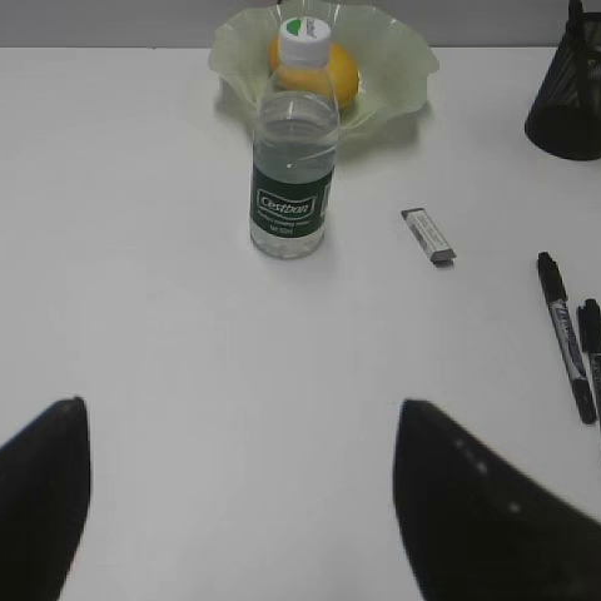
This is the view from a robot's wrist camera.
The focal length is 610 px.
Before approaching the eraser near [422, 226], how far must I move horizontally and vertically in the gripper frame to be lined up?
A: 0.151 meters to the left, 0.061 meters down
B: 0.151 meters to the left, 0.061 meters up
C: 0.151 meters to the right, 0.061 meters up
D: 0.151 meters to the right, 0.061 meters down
D: 0.151 meters to the right, 0.061 meters down
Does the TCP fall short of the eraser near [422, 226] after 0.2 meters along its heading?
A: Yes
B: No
A: Yes
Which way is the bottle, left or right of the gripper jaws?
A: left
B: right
B: right
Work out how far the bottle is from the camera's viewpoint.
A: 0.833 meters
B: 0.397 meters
B: 0.397 meters
